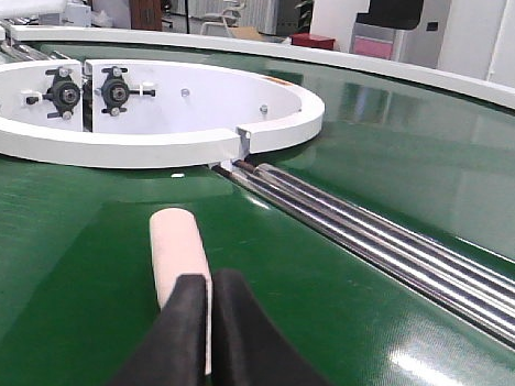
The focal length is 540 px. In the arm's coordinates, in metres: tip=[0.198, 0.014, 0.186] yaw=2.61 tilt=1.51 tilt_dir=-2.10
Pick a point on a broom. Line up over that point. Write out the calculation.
Broom: pixel (175, 243)
Going straight down, the gripper lands: below the picture
Error right in the picture ~ -0.008 m
Error up in the picture ~ 0.247 m
Picture right, in the arm's axes = (cos(yaw), sin(yaw)) = (cos(2.61), sin(2.61)) = (-0.862, 0.507)
Picture up, in the arm's axes = (-sin(yaw), cos(yaw)) = (-0.507, -0.862)
Move = error right * picture right + error up * picture up = -0.008 * (-0.862, 0.507) + 0.247 * (-0.507, -0.862) = (-0.118, -0.217) m
New position = tip + move = (0.198, 0.014) + (-0.118, -0.217) = (0.080, -0.203) m
Distance to move = sqrt((-0.118)**2 + (-0.217)**2) = 0.247 m
Already lined up (within 0.02 m)? 0.247 >= 0.02, so no
